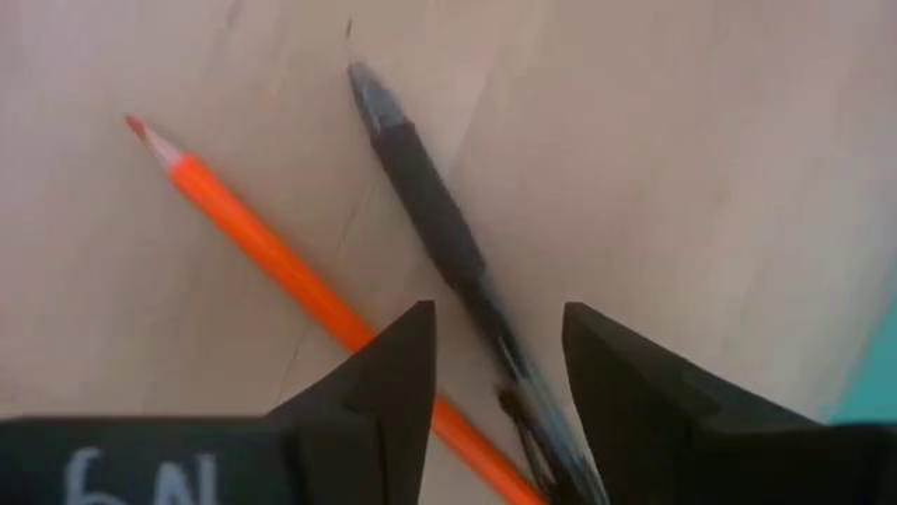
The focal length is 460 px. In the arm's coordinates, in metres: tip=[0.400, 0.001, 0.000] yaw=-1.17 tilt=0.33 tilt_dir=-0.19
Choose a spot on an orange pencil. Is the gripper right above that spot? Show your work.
Orange pencil: pixel (247, 233)
Where the gripper would land: (480, 317)
Offset right in the image ≈ -0.056 m
Offset up in the image ≈ 0.022 m
Image right, in the arm's axes = (cos(yaw), sin(yaw)) = (cos(-1.17), sin(-1.17)) = (0.390, -0.921)
Image up, in the arm's axes = (-sin(yaw), cos(yaw)) = (0.921, 0.390)
Move = offset right * image right + offset up * image up = -0.056 * (0.390, -0.921) + 0.022 * (0.921, 0.390) = (-0.002, 0.060) m
New position = tip + move = (0.400, 0.001) + (-0.002, 0.060) = (0.398, 0.061) m
Length of the move = sqrt((-0.002)^2 + 0.060^2) = 0.060 m
Lined up (within 0.02 m)? 0.060 >= 0.02, so no
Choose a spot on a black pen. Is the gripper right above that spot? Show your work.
Black pen: pixel (429, 197)
Where the gripper would land: (480, 317)
Offset right in the image ≈ -0.014 m
Offset up in the image ≈ 0.031 m
Image right, in the arm's axes = (cos(yaw), sin(yaw)) = (cos(-1.17), sin(-1.17)) = (0.390, -0.921)
Image up, in the arm's axes = (-sin(yaw), cos(yaw)) = (0.921, 0.390)
Move = offset right * image right + offset up * image up = -0.014 * (0.390, -0.921) + 0.031 * (0.921, 0.390) = (0.023, 0.025) m
New position = tip + move = (0.400, 0.001) + (0.023, 0.025) = (0.423, 0.026) m
Length of the move = sqrt(0.023^2 + 0.025^2) = 0.034 m
Lined up (within 0.02 m)? 0.034 >= 0.02, so no
